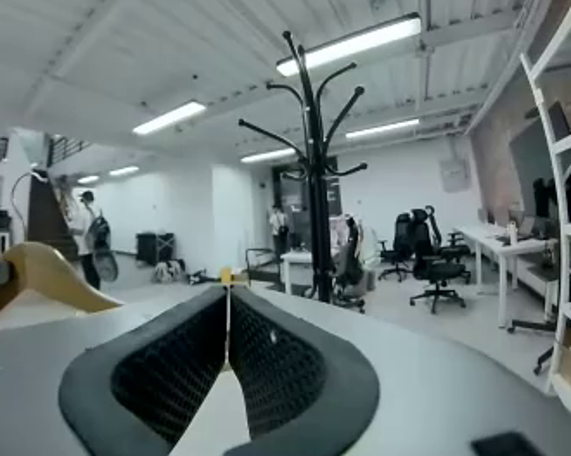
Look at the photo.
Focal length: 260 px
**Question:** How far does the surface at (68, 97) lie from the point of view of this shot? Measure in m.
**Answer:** Its depth is about 2.300 m.

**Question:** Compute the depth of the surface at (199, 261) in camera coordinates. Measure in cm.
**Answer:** Close to 488.1 cm.

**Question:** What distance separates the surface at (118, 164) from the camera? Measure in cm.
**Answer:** 425.0 cm.

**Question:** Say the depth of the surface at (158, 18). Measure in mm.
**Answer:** Roughly 1462 mm.

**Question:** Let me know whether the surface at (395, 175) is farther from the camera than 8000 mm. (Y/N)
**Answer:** N.

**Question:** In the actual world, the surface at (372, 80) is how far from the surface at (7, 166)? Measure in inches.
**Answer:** 266.6 in or so.

